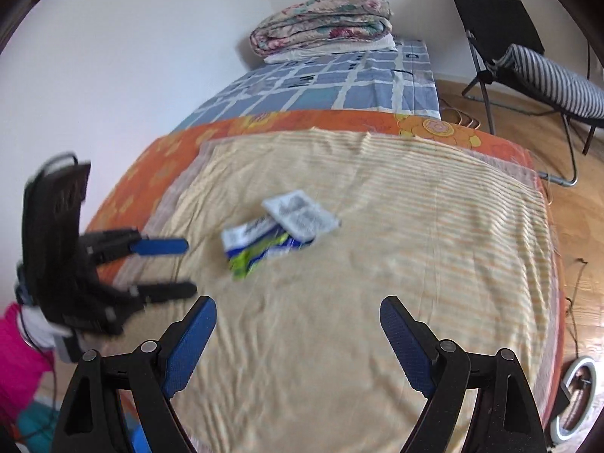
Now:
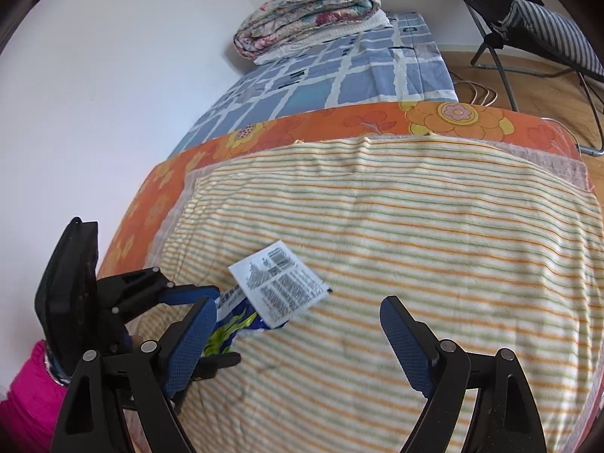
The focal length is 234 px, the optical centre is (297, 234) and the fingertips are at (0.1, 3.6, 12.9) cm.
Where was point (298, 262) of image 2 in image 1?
[315, 205]
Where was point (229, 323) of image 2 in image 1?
[258, 244]
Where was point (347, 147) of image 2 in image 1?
[353, 137]
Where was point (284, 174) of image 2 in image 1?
[302, 149]
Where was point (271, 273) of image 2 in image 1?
[296, 209]
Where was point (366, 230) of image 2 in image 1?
[365, 190]
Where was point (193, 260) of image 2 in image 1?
[213, 207]
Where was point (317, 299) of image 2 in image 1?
[329, 229]
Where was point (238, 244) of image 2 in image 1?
[260, 194]
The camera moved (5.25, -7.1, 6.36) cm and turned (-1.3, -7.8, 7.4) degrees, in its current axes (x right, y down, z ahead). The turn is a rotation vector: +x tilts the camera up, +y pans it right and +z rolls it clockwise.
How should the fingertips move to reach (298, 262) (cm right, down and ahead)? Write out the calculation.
In image 1: (315, 205)
Lens distortion: small
With the camera's turn undone = (315, 205) rotated by (1.3, 7.8, -7.4) degrees = (343, 195)
Shift in y = 195 - 262 = -67 px
Pixels from centre = 195 - 234 = -39 px
Depth = (focal length * move down - pixels from centre * move ahead) / shift = (234 * (-7.1) - (-39) * 6.36) / (-67) = (-1661.4 - (-248.04)) / (-67) = -1413.36 / (-67) = 21.1 cm
Right of the camera = (x - centre x) * depth / focal length = (298 - 297) * 21.1 / 234 = 0.1 cm
Down from the camera = (y - centre y) * depth / focal length = (262 - 234) * 21.1 / 234 = 2.5 cm
Offset = (right, down, depth) - fingertips = (0.1, 2.5, 21.1) - (0.1, 3.6, 12.9) = (0.0, -1.1, 8.2) cm
Between the fingers? no
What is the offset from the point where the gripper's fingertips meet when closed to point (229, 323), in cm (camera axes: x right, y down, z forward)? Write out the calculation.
In image 1: (258, 244)
Lens distortion: too large to triangulate
Depth: about 19.0 cm
Right of the camera: about -5.9 cm
Down from the camera: about 7.8 cm
Offset = (right, down, depth) - fingertips = (-5.9, 7.8, 19.0) - (0.1, 3.6, 12.9) = (-6.0, 4.2, 6.1) cm
Between the fingers? no
